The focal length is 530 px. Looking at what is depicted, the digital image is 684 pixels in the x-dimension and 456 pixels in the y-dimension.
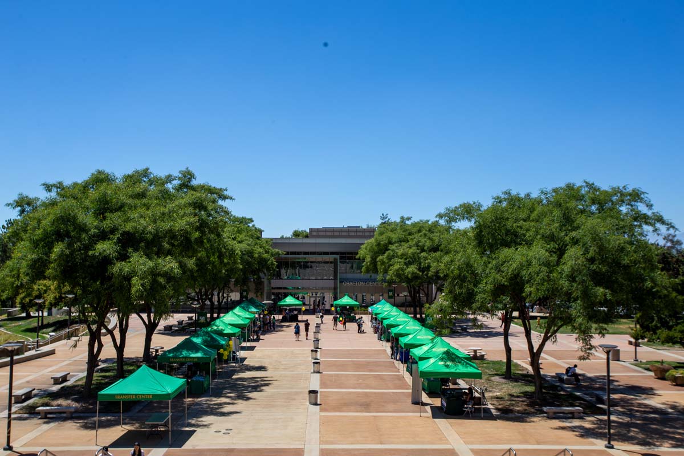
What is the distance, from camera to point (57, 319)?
52156 millimetres

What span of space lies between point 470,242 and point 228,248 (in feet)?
64.8

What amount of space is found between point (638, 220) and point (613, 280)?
4.38 m

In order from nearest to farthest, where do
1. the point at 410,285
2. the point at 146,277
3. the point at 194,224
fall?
the point at 146,277 < the point at 194,224 < the point at 410,285

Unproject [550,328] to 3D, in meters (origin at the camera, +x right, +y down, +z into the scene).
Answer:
(8.20, 3.95, 20.95)

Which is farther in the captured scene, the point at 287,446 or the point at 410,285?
the point at 410,285

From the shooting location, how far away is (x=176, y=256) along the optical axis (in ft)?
76.2

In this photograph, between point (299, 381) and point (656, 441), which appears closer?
point (656, 441)

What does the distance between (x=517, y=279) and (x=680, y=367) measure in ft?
55.0

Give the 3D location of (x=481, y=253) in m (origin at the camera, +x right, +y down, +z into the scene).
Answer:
(5.91, 1.09, 22.55)

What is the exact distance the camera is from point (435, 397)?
22.6 metres

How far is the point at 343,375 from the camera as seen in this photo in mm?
26719

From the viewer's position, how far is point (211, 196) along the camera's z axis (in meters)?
31.2

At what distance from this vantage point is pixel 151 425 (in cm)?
1689

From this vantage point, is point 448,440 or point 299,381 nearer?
point 448,440

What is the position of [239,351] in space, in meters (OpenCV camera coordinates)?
(-6.15, 7.41, 31.92)

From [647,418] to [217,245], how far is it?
2195 cm

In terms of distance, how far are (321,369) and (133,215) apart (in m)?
12.9

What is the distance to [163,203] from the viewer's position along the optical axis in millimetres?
24531

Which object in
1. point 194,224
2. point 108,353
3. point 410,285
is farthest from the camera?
point 410,285

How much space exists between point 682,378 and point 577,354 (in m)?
9.11

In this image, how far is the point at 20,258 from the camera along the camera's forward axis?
788 inches

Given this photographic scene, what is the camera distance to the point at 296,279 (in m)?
66.5
